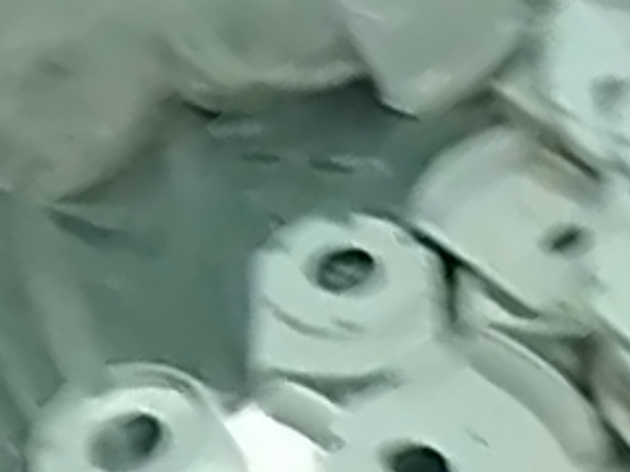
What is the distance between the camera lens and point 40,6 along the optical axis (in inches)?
22.74

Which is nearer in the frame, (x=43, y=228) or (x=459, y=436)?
(x=459, y=436)

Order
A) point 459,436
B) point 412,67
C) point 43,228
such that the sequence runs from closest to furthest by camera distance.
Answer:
point 459,436, point 43,228, point 412,67

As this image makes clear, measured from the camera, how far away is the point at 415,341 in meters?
0.507

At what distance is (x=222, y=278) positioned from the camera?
1.733ft

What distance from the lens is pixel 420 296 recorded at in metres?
0.518

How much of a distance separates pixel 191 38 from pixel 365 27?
0.217 feet

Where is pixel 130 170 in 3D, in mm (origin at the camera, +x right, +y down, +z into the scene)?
(-65, -23, 566)

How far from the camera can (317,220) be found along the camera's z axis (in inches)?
21.41

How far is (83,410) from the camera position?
0.488 metres

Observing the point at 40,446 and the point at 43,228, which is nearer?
the point at 40,446

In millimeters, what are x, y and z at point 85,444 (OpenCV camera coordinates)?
(-69, 62, 484)

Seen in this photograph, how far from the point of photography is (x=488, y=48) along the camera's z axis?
58.8cm

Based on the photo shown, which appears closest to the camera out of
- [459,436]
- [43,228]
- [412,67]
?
[459,436]

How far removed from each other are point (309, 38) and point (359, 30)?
0.062 feet

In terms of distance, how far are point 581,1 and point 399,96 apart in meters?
0.075

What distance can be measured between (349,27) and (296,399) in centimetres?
16.8

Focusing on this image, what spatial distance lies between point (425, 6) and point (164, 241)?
13.4cm

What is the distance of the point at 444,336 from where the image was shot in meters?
0.491

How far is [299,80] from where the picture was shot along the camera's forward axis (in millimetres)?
590

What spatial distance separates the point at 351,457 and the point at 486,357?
0.054m

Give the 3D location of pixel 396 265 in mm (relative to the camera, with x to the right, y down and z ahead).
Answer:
(27, 9, 530)
